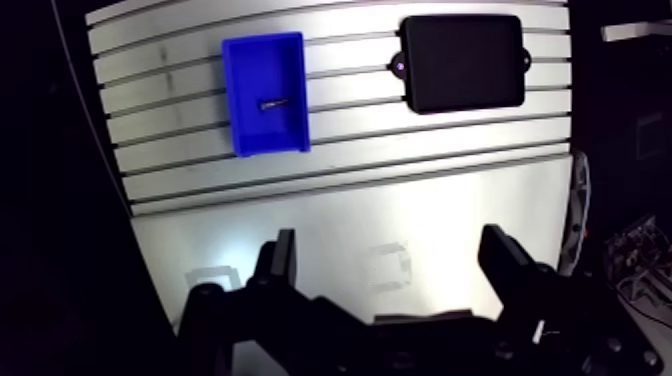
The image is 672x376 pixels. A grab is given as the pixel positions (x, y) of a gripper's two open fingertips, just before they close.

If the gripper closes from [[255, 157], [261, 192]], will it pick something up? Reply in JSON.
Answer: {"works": false, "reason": "misses"}

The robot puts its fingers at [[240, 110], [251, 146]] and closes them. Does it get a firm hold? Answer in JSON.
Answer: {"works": false, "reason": "finger_hits_object"}

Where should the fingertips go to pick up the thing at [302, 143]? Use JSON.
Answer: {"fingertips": [[224, 101], [245, 98]]}

